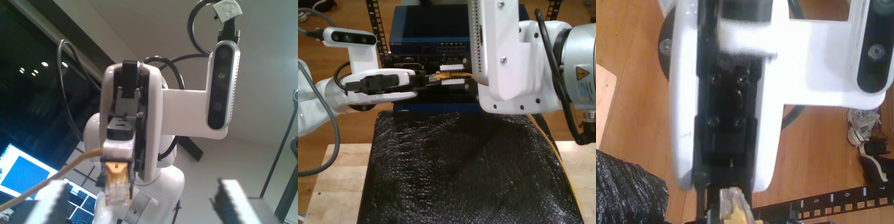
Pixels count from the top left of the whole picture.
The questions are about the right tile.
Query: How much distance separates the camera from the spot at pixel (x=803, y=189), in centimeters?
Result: 310.7 cm
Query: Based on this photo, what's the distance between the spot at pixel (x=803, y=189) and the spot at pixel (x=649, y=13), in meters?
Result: 1.449 m
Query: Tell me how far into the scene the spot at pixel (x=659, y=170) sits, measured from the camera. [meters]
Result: 2.144 m
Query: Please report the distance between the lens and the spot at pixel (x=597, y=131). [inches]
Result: 31.3 in
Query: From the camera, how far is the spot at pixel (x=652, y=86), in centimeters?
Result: 224.4 cm
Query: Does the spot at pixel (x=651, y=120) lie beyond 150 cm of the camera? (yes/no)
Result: Yes
